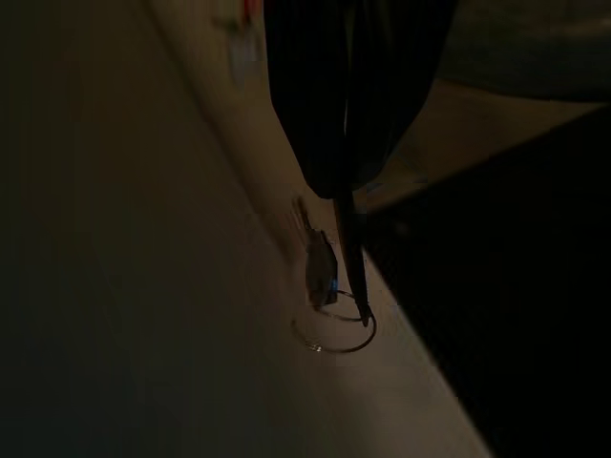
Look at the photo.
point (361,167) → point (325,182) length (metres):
0.01
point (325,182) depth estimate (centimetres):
9
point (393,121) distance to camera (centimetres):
7
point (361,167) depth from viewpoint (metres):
0.08
